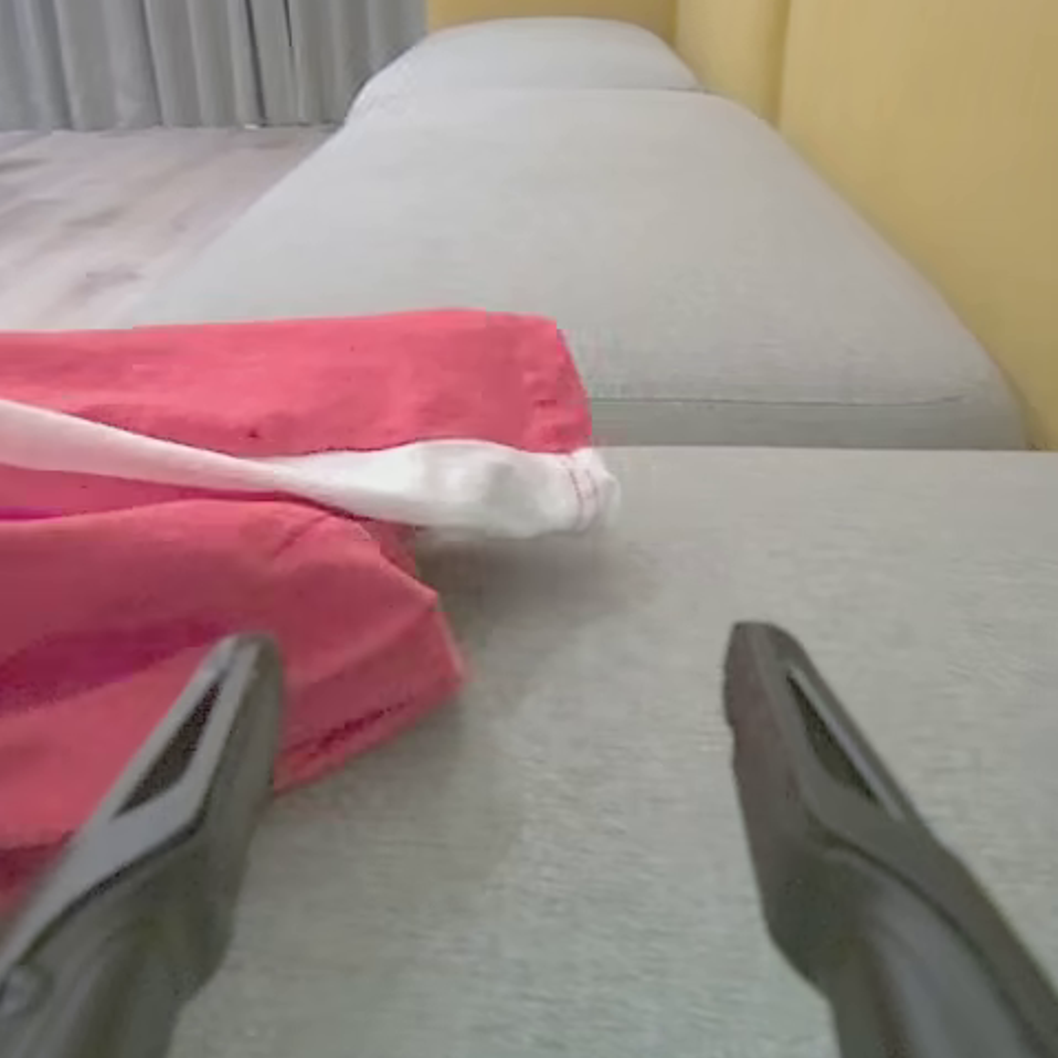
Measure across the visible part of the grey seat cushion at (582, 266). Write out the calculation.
Real size ≈ 49.3 cm
Endpoints: (196, 261), (913, 271)
Apparent size = √((913 − 196)² + (271 − 261)²) = 717 px
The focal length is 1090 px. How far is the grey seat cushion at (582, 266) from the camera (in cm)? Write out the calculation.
Depth = focal length × real size ÷ apparent size = 1090 × 49.3 ÷ 717 = 74.9 cm
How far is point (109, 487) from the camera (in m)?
0.211
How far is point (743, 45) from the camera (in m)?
1.562
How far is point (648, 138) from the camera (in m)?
1.066
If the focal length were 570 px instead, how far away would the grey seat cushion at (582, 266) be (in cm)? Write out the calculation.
Depth = focal length × real size ÷ apparent size = 570 × 49.3 ÷ 717 = 39.2 cm
